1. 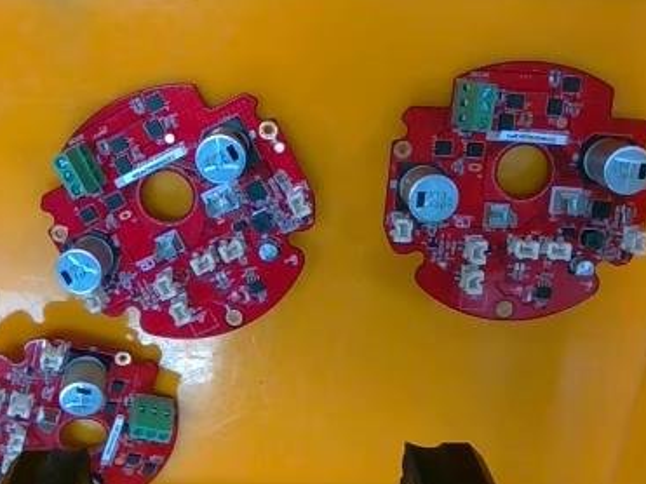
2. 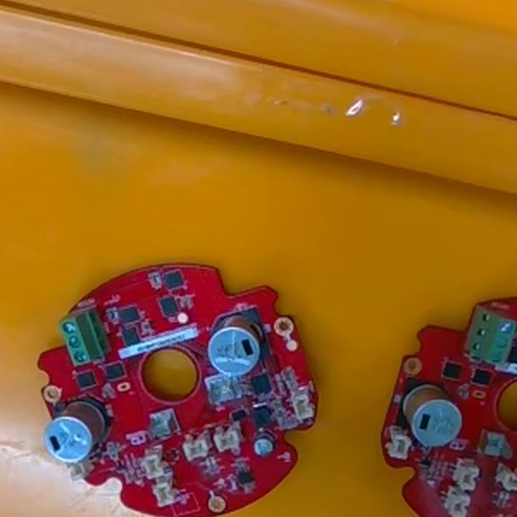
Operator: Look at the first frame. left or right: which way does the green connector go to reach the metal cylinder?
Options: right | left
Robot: right
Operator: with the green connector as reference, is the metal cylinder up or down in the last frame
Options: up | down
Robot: down
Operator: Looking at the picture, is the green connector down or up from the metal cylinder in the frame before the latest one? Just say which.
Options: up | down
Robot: down
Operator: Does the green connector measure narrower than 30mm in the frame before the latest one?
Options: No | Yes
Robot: Yes
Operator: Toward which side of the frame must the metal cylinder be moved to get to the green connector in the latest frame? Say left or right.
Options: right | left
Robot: left
